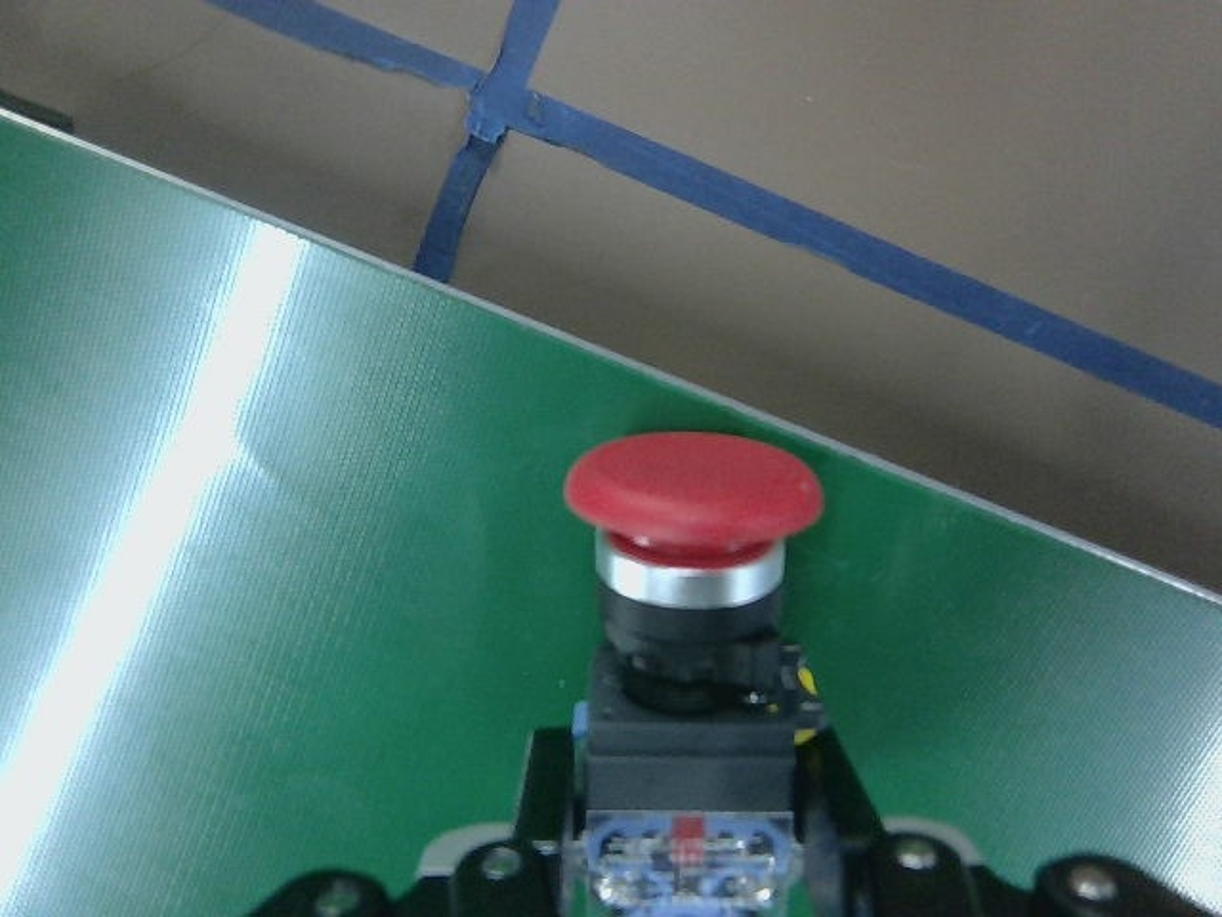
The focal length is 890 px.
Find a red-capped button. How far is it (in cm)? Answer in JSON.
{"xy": [701, 497], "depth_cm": 13.4}
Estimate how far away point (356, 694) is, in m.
0.166
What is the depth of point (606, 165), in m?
0.218
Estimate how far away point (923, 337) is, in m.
0.223
